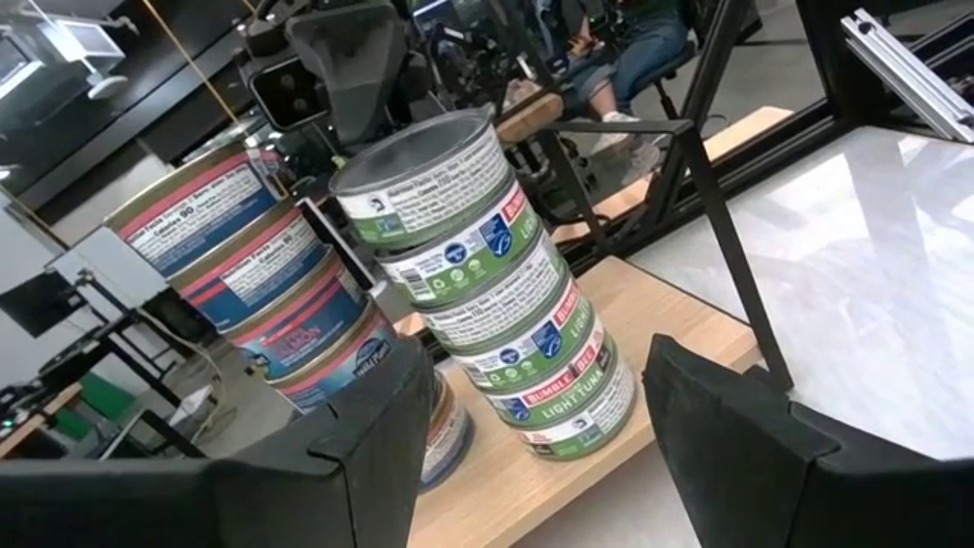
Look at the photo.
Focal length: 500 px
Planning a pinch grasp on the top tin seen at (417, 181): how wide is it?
about 76 millimeters
